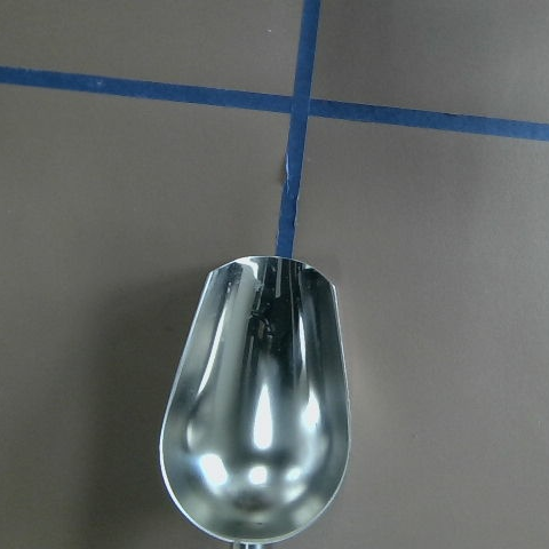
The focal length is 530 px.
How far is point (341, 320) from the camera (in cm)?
30.9
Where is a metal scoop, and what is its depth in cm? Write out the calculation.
Pixel: (255, 431)
Endpoints: (173, 386), (348, 419)
Size in pixels = √((348 - 173)² + (419 - 386)²) = 178 px
Real size ≈ 9.5 cm
Distance from the camera = focal length · real size / size in pixels = 530 · 9.5 / 178 = 28.3 cm
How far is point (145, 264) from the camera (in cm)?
30.9
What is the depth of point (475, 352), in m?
0.309
